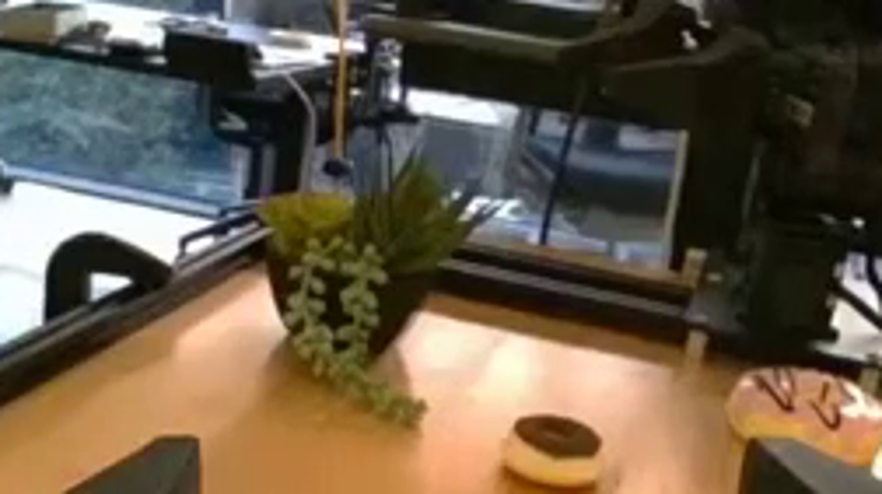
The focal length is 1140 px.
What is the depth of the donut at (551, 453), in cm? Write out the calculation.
Actual size ≈ 4.5 cm
Opposite edges: (506, 444), (600, 457)
Apparent size = √((600 − 506)² + (457 − 444)²) = 95 px
Distance from the camera = focal length × actual size / apparent size = 1140 × 4.5 / 95 = 54.0 cm
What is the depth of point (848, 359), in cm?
71.2
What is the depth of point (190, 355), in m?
0.64
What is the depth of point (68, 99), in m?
4.12
